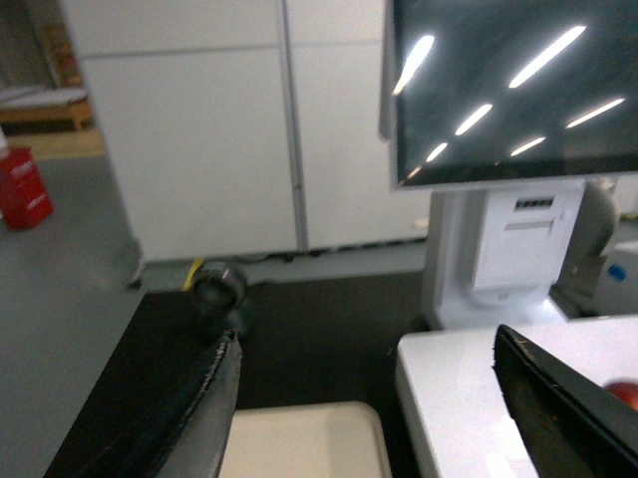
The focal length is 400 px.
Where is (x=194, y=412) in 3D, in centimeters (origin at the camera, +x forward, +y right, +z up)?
(7.5, -2.5, -3.1)

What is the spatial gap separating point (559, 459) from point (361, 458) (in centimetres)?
45.3

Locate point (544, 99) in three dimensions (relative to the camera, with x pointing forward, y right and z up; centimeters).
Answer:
(43.8, 23.8, 16.4)

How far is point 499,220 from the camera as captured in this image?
502 mm

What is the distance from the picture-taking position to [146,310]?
730 mm

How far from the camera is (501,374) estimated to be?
9.7cm

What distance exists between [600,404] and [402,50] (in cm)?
43.5

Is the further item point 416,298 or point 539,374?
point 416,298

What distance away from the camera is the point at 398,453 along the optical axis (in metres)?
0.48

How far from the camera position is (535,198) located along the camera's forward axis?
49.3 centimetres

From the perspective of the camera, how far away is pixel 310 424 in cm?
52.0

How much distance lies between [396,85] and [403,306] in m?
0.41

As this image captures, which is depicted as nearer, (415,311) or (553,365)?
(553,365)

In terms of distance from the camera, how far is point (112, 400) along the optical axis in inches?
22.26

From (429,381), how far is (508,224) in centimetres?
22.0

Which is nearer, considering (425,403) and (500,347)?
(500,347)

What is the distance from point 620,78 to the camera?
0.43 m
